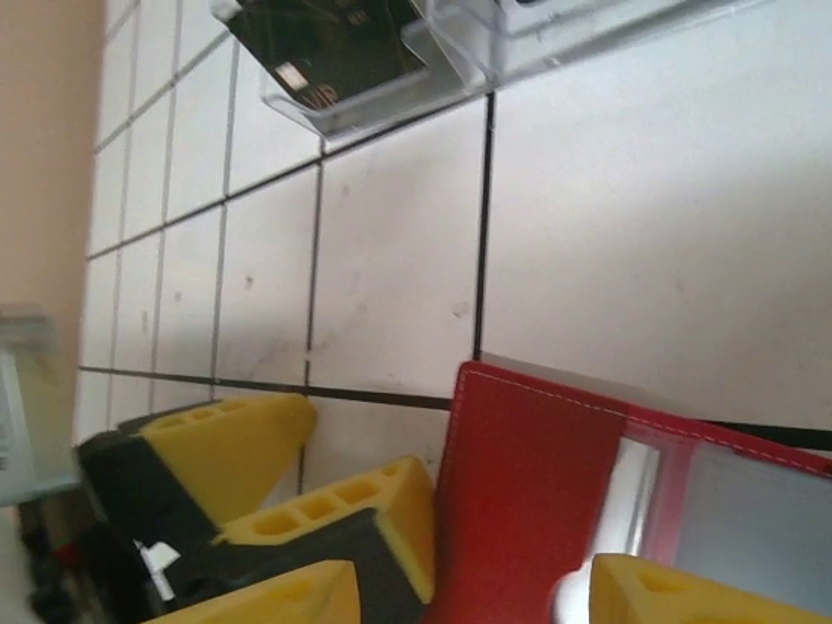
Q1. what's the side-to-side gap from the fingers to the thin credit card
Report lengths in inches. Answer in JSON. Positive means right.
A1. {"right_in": -1.8}

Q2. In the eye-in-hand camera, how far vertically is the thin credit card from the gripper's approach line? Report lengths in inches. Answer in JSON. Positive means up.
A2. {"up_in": 3.1}

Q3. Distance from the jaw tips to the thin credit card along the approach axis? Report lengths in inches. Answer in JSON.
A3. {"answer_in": 6.4}

